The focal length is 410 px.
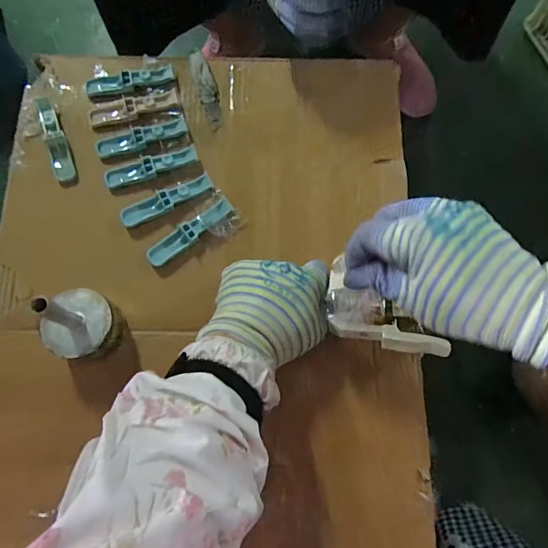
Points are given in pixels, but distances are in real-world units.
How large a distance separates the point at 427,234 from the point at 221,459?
182 mm

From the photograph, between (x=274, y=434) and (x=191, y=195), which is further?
(x=191, y=195)

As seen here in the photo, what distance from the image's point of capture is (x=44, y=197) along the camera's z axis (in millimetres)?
437

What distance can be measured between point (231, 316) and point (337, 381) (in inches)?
5.13

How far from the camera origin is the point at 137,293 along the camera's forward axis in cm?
41.4

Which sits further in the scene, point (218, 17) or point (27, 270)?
point (218, 17)

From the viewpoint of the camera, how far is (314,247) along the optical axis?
43.5 cm

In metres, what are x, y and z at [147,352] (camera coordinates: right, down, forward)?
(-0.124, 0.077, 0.403)

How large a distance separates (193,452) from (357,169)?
0.34 meters

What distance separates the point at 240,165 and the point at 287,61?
0.481ft

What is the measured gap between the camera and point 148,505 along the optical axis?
18.8 cm

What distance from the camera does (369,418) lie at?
0.39 meters

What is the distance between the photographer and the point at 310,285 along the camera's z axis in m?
0.36

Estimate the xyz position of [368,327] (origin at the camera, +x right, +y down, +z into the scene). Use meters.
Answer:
(0.079, 0.045, 0.346)

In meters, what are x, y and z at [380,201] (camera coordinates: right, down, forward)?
(0.116, -0.078, 0.448)

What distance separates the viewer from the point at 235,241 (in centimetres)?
43.5

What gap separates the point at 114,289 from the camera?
41.0 centimetres

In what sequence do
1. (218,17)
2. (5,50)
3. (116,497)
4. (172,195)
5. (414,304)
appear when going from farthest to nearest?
1. (5,50)
2. (218,17)
3. (172,195)
4. (414,304)
5. (116,497)

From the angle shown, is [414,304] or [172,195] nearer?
[414,304]

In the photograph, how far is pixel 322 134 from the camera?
1.528 ft

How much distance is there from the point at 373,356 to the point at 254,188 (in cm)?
21.4

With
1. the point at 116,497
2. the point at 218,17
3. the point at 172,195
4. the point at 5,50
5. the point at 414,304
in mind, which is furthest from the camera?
the point at 5,50

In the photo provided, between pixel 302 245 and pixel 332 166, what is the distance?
9.8cm
